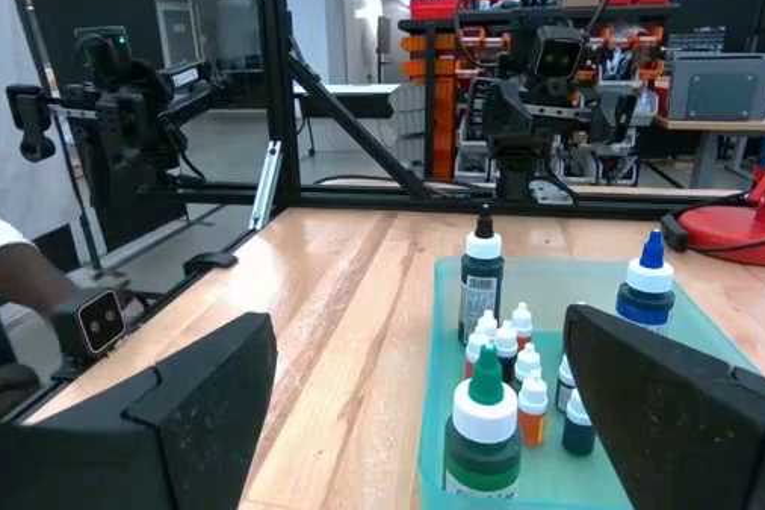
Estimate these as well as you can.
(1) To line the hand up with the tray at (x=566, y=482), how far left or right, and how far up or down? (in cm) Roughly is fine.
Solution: Go 10 cm to the right and 17 cm down.
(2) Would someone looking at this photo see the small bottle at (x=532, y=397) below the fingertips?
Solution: Yes.
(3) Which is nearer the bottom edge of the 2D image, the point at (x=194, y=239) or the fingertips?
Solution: The fingertips are nearer the bottom of the 2D image than the point at (x=194, y=239).
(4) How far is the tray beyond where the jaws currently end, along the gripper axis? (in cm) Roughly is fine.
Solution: Approximately 12 cm.
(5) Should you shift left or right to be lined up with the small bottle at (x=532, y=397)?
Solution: Hmm, right.
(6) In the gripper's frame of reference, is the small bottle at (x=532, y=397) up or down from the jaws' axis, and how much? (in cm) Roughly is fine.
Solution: Target offset 14 cm down.
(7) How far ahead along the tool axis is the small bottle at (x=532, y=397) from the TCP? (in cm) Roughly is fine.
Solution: 15 cm or so.
